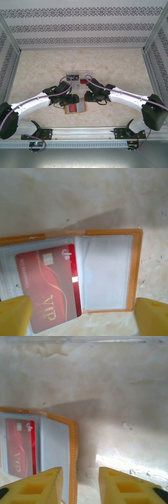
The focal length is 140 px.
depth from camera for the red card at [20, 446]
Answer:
7.4 in
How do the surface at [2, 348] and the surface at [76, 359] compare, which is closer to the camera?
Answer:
The surface at [76, 359]
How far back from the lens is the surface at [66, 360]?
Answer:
6.4 in
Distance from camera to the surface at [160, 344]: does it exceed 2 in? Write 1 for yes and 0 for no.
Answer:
1
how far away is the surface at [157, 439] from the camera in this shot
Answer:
5.5 in
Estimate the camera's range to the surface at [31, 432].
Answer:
7.0 in
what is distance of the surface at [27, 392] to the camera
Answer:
7.4 in
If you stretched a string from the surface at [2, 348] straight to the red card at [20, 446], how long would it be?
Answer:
5.6 in
